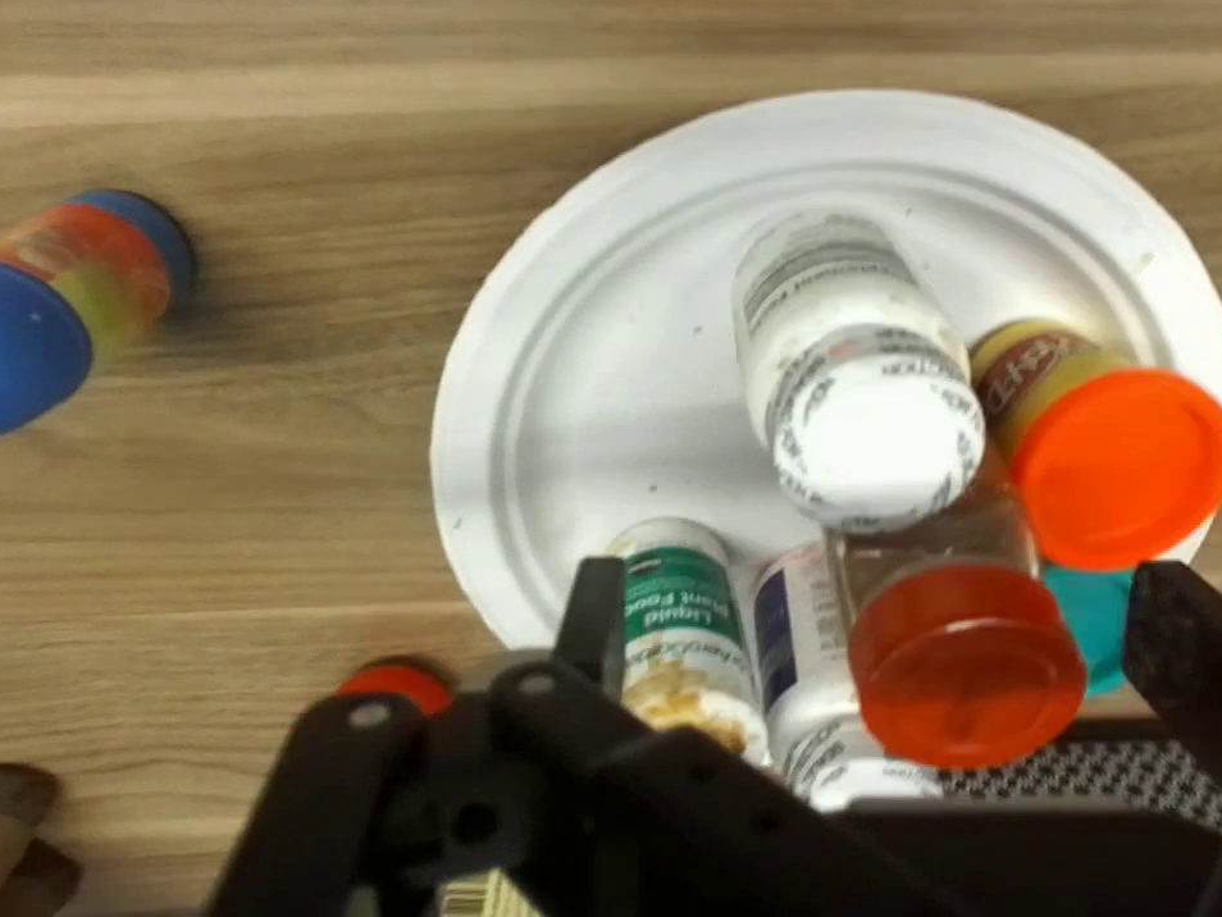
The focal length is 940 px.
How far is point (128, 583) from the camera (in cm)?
30.0
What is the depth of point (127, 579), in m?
0.298
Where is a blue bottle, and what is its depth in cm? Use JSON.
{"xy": [0, 329], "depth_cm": 17.8}
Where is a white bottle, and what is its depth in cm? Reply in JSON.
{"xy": [866, 415], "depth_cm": 17.0}
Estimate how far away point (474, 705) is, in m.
0.118
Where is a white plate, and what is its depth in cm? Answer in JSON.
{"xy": [592, 438], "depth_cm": 26.8}
